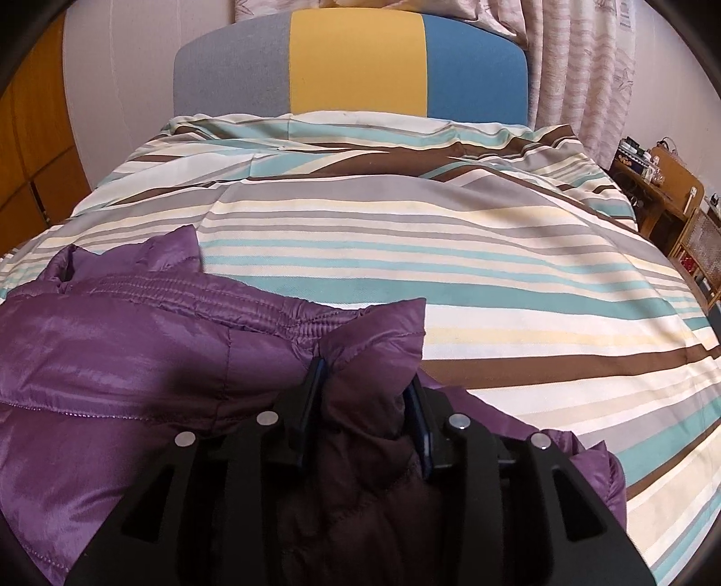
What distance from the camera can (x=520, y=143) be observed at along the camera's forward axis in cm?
57.9

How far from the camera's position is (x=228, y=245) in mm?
181

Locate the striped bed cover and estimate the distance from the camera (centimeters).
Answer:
[451,253], 17.8 centimeters

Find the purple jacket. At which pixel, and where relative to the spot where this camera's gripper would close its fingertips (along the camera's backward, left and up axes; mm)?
(135, 361), offset (30, 110, 8)

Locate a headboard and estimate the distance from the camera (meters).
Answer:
(352,63), 0.543 meters

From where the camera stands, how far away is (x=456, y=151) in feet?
1.941

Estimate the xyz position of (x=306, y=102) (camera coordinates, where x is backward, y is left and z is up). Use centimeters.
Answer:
(-59.9, 14.5, 53.7)

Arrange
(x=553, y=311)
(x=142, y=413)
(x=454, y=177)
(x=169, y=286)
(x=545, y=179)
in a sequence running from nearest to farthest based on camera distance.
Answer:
(x=142, y=413) → (x=169, y=286) → (x=553, y=311) → (x=454, y=177) → (x=545, y=179)

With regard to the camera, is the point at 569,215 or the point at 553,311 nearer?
the point at 553,311

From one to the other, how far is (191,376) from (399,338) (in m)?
0.096

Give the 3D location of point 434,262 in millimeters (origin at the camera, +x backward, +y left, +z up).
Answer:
(-172, -47, 25)

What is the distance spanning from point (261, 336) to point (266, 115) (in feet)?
2.439

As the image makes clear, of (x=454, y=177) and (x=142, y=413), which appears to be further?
(x=454, y=177)

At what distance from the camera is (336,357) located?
0.108m

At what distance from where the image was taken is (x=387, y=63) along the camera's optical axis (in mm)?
546

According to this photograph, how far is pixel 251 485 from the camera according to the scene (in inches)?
1.95

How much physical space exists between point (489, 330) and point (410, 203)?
12.4 cm

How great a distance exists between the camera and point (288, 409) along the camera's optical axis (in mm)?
81

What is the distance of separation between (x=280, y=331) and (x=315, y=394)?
47 millimetres

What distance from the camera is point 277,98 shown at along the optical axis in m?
0.581
